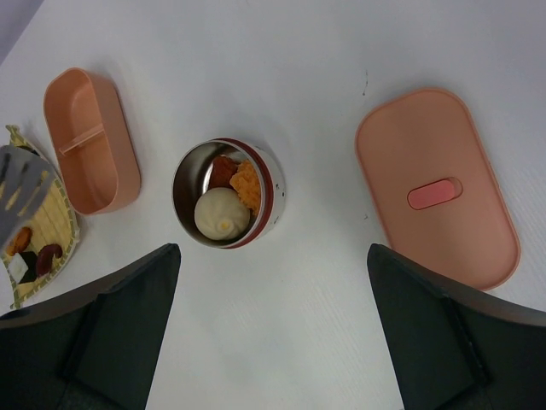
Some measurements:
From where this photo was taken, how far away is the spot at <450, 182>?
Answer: About 29.5 centimetres.
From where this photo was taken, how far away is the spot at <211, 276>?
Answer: About 41.7 centimetres.
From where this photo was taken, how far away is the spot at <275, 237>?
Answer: About 37.7 centimetres.
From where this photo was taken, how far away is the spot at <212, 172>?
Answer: About 37.5 centimetres.
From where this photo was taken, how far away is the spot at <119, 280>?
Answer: About 10.0 centimetres.
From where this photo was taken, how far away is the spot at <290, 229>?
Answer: About 36.9 centimetres.
